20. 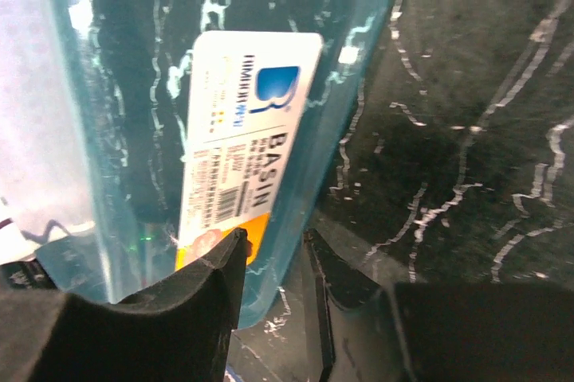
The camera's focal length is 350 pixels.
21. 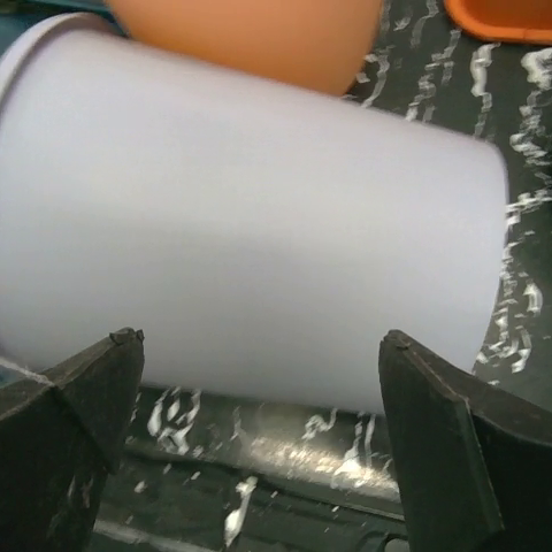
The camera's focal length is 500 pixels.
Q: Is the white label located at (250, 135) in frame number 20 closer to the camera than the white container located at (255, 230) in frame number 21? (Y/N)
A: Y
